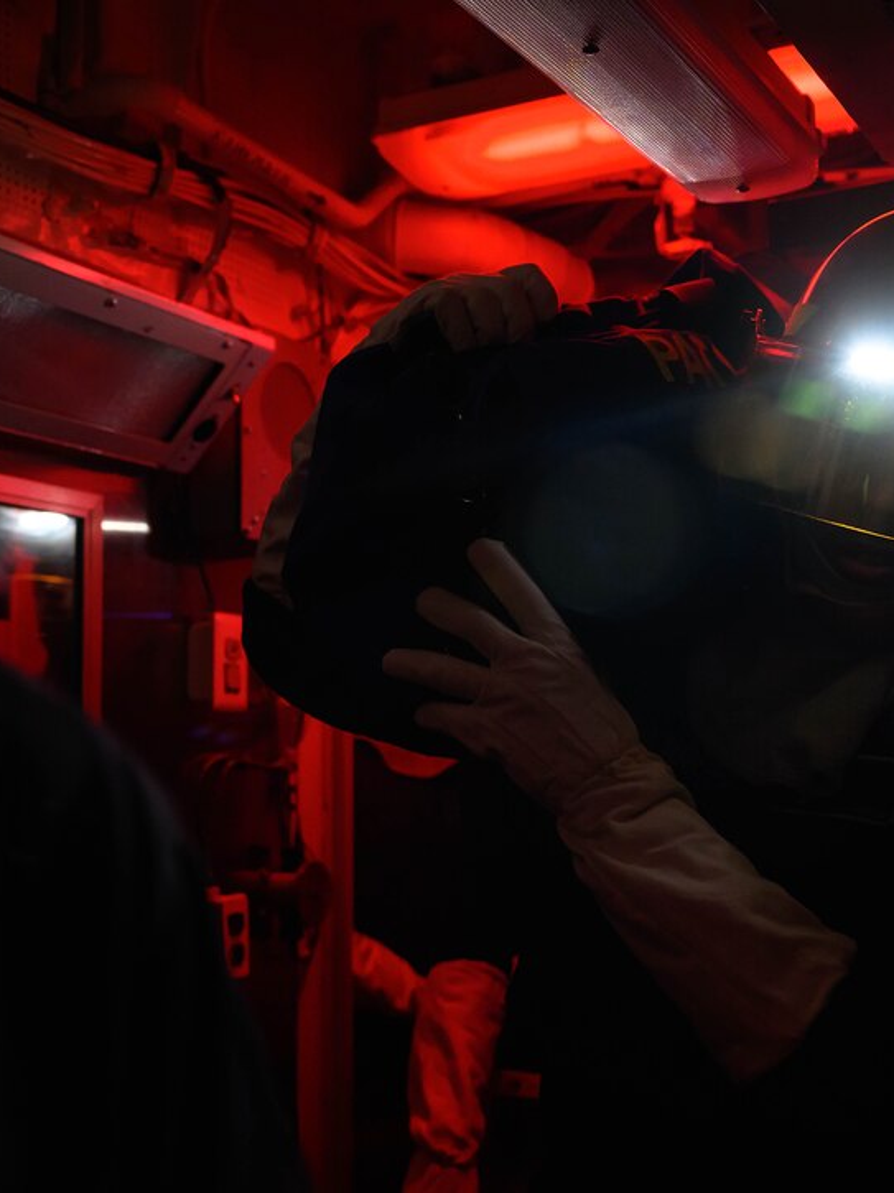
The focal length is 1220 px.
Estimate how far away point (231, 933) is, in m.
3.139
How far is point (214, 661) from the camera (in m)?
3.172
